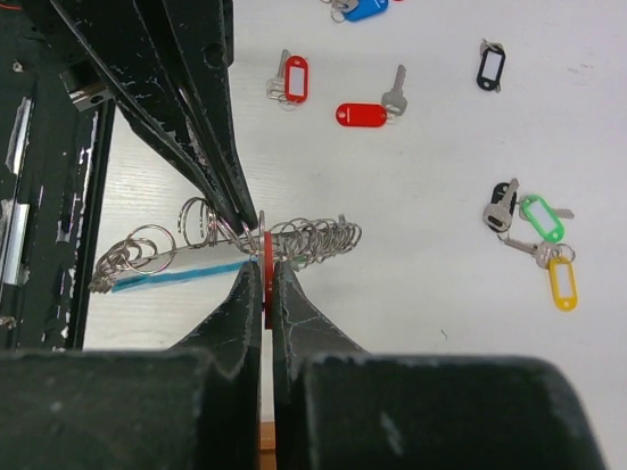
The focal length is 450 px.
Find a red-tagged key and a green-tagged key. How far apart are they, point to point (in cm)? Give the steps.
Red-tagged key: at (352, 115), depth ≈ 41.6 cm
Green-tagged key: at (539, 213), depth ≈ 40.7 cm
Offset in the image plane ≈ 19.5 cm
Depth offset = 41.6 - 40.7 = 0.9 cm
Total distance = sqrt(offset in the image plane^2 + depth offset^2) = sqrt(19.5^2 + 0.9^2) = 19.5 cm
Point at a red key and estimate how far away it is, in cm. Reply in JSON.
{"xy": [296, 65], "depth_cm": 42.4}
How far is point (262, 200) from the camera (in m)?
0.399
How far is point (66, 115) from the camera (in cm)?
40.3
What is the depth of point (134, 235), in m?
0.387
